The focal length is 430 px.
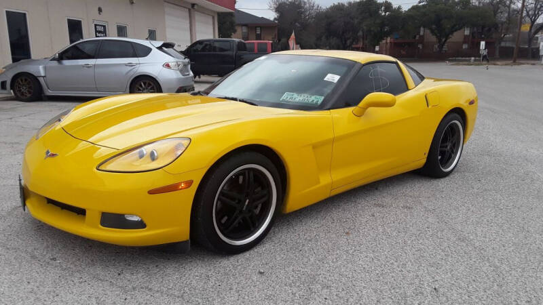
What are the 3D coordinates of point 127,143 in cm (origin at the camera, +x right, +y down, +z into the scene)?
(-83, -5, 251)

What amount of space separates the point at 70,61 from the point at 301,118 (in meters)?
8.24

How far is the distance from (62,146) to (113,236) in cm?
73

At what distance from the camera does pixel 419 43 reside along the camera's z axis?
61625 millimetres

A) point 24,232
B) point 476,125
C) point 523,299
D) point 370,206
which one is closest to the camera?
point 523,299

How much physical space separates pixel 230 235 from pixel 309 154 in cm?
79

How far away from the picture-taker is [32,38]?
13.4m

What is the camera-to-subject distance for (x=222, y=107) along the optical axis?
3094 mm

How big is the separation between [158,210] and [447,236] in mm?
2055

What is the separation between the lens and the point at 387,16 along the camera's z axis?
55469mm

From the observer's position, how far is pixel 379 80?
12.7ft

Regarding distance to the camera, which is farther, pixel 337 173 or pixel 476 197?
pixel 476 197

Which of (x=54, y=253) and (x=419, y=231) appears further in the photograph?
(x=419, y=231)

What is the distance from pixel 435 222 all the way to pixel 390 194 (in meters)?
0.69

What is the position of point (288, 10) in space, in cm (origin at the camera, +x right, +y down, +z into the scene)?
(252, -2158, 6556)

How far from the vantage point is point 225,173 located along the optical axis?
254 centimetres

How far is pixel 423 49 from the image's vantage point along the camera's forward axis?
6188cm

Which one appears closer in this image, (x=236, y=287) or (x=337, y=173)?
(x=236, y=287)

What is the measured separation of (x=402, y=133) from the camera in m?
3.80

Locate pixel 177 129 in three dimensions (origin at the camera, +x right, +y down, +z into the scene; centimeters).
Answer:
(-56, -14, 259)

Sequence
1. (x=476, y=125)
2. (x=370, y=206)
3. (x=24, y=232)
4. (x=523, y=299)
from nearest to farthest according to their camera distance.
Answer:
(x=523, y=299) → (x=24, y=232) → (x=370, y=206) → (x=476, y=125)

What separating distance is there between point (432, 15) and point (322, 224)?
5666 centimetres

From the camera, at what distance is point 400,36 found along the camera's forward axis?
59.2 meters
